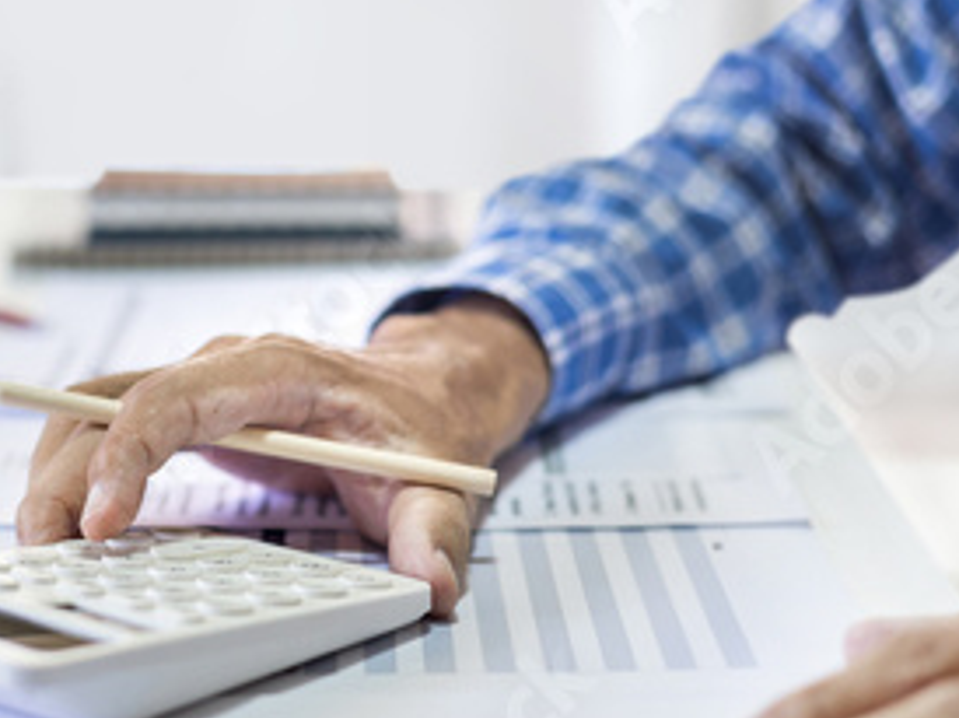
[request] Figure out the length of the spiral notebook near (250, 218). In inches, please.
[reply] close to 7.9 in
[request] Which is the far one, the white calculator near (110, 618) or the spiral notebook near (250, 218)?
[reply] The spiral notebook is deeper.
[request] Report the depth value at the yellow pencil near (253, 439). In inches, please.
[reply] It's 36.6 in away.
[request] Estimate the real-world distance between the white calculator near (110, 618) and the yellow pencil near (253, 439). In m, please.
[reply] That's roughly 0.138 m.
